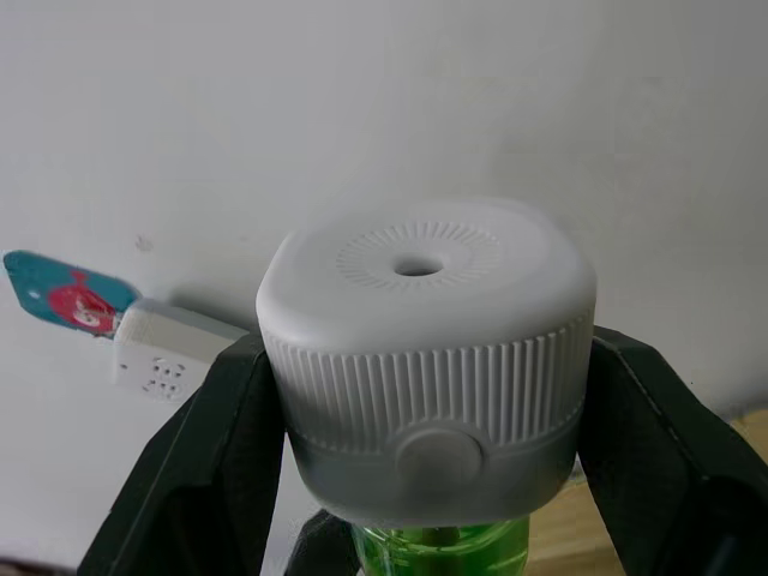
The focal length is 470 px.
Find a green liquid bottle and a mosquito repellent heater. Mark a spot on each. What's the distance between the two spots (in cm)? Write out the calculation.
Green liquid bottle: at (495, 549), depth ≈ 8.2 cm
Mosquito repellent heater: at (427, 323), depth ≈ 6.5 cm
Gap across the image ≈ 4.3 cm
Depth gap = 8.2 - 6.5 = 1.7 cm
Straight-line distance = sqrt(gap across the image^2 + depth gap^2) = sqrt(4.3^2 + 1.7^2) = 4.6 cm
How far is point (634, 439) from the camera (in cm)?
6.8
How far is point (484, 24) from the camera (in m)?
0.168
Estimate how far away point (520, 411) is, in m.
0.069
